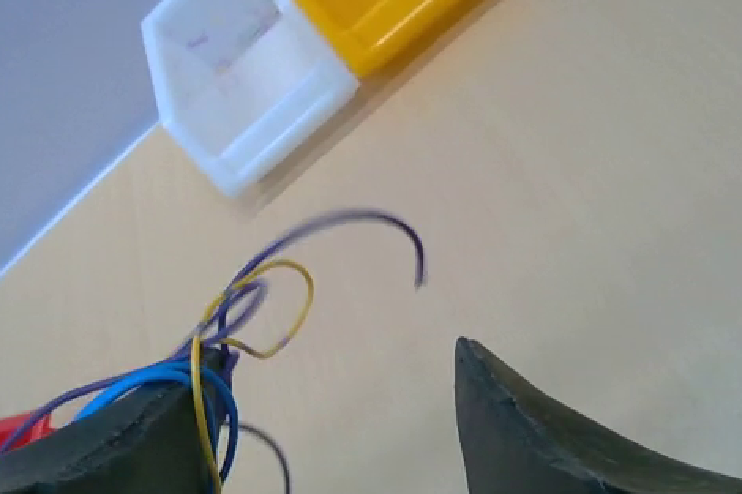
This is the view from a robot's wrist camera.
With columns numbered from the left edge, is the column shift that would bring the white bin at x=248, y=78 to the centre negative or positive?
Positive
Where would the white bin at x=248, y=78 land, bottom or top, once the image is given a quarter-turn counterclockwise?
Bottom
